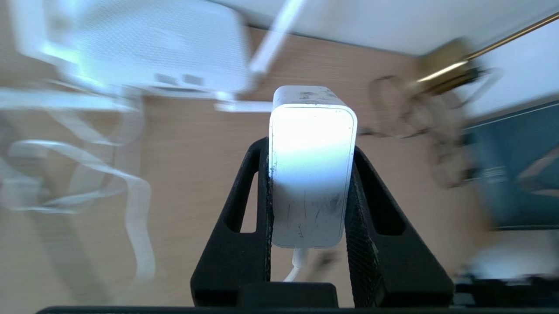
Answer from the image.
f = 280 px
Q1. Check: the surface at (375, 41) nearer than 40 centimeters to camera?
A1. no

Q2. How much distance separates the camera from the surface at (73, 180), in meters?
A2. 0.268 meters

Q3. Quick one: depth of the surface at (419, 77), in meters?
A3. 0.709 meters

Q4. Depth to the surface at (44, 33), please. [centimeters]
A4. 26.0 centimeters

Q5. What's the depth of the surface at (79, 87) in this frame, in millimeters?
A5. 282 millimeters

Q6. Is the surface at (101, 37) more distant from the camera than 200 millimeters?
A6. yes

